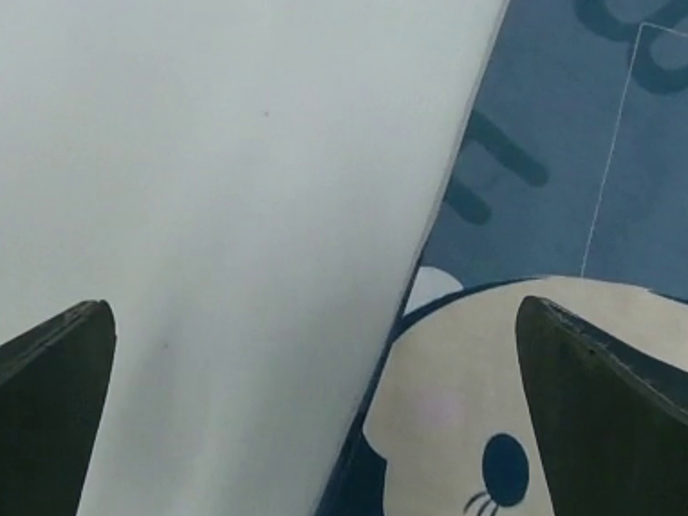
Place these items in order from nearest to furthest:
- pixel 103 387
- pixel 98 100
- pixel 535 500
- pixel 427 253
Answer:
pixel 103 387 < pixel 535 500 < pixel 427 253 < pixel 98 100

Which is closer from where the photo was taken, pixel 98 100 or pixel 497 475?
pixel 497 475

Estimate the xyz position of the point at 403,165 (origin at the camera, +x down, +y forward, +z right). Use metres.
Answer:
(-0.031, 0.237, 0.020)

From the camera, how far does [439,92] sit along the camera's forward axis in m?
0.246

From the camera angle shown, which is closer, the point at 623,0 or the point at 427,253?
the point at 427,253

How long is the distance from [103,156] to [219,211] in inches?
1.87

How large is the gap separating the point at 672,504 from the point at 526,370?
59 millimetres

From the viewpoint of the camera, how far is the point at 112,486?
20.3 centimetres

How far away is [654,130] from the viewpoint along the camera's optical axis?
0.785 feet

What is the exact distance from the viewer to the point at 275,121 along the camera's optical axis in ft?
0.797

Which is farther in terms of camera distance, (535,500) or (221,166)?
(221,166)

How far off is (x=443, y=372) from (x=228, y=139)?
0.347 ft

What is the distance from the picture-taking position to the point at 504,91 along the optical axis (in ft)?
0.802

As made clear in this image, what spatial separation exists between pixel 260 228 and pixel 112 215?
5.0cm

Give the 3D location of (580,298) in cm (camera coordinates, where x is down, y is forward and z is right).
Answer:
(1.2, 21.9, 7.2)

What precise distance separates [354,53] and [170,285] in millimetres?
106

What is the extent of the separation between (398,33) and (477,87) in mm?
36

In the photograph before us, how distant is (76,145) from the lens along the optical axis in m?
0.241

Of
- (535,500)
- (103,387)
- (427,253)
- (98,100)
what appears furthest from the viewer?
(98,100)

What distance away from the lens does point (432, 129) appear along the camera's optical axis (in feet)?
0.791

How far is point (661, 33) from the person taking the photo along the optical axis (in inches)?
9.91

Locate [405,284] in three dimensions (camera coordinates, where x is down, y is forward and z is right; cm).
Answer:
(0.8, 22.3, 1.9)

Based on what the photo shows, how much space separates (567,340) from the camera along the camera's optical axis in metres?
0.121
